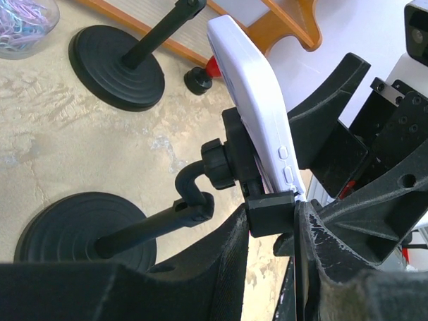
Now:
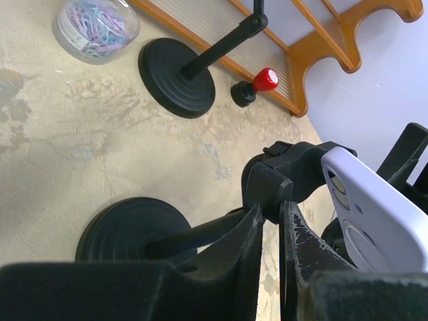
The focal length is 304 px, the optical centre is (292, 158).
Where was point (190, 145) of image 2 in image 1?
[139, 140]
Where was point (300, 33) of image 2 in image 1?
[258, 12]
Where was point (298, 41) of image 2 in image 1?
[257, 21]
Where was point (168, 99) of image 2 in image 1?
[107, 92]
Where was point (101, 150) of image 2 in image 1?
[29, 154]
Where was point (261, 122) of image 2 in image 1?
[221, 109]
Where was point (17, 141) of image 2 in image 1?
out of view
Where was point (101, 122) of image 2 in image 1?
[27, 123]
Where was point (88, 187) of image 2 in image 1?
[15, 196]
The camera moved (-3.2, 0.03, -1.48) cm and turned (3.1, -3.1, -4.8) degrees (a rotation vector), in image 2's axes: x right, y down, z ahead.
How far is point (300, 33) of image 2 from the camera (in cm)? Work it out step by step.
Match in image 1: (258, 12)
Lens distortion: small
Corrected for the turn = (258, 12) rotated by (-3.1, 3.1, 4.8) degrees = (286, 31)
Shift in x = 286 - 300 = -14 px
Pixels from centre = 286 - 292 = -6 px
Depth = (focal length · move right - pixels from centre · move ahead) / shift = (304 · (-3.2) - (-6) · (-1.48)) / (-14) = (-972.8 - 8.88) / (-14) = -981.68 / (-14) = 70.1 cm
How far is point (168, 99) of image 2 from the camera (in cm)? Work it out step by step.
Match in image 1: (107, 92)
Lens distortion: small
Corrected for the turn = (107, 92) rotated by (-3.1, 3.1, 4.8) degrees = (136, 97)
Shift in x = 136 - 168 = -32 px
Pixels from centre = 136 - 292 = -156 px
Depth = (focal length · move right - pixels from centre · move ahead) / shift = (304 · (-3.2) - (-156) · (-1.48)) / (-32) = (-972.8 - 230.88) / (-32) = -1203.68 / (-32) = 37.6 cm
